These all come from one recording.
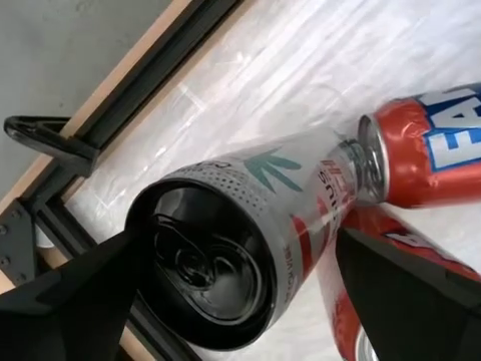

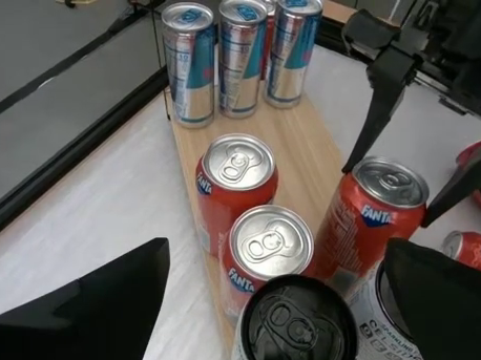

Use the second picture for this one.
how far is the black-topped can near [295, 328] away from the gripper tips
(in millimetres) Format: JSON {"answer_mm": 65}
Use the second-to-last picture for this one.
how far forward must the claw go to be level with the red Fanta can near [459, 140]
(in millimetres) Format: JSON {"answer_mm": 58}
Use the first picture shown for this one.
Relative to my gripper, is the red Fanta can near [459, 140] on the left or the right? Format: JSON {"answer": "right"}
